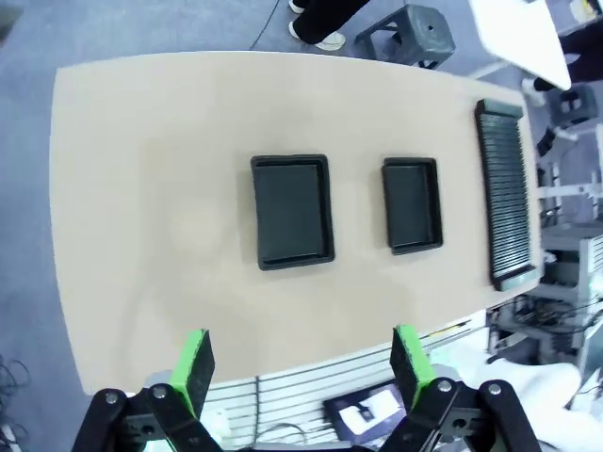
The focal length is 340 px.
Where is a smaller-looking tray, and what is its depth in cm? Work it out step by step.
Location: (411, 190)
Edges: (408, 159), (416, 252)
Apparent size = sqrt((416 - 408)^2 + (252 - 159)^2) = 93 px
Actual size: about 18.9 cm
Distance from the camera = focal length * actual size / apparent size = 340 * 18.9 / 93 = 69.1 cm
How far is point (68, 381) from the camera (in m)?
1.161
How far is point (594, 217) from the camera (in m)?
2.631
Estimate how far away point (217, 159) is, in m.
0.553
